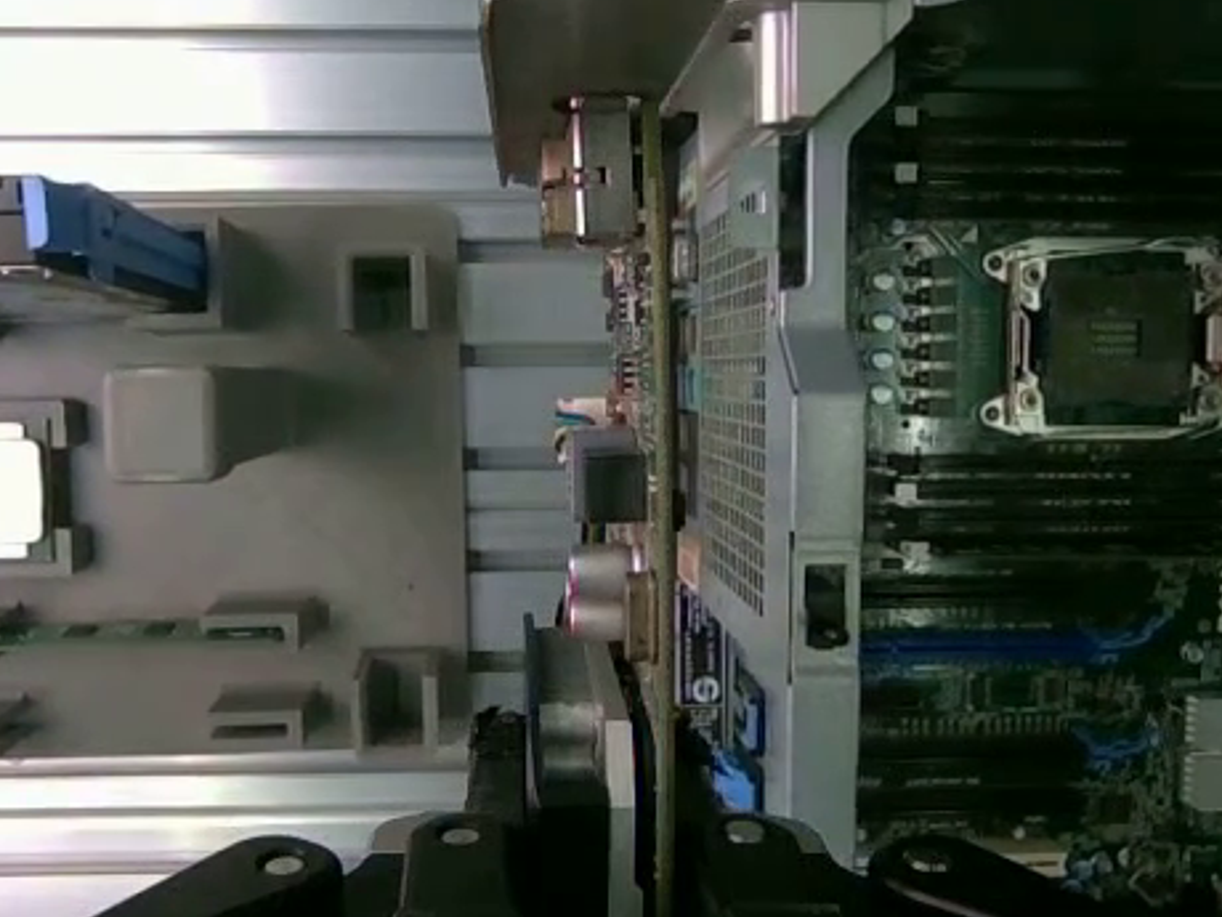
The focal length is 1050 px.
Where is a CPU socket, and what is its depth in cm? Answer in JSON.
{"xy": [1117, 320], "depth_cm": 38.9}
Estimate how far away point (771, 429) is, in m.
0.256
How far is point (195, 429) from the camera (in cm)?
25.5
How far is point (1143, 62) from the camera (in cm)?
34.0
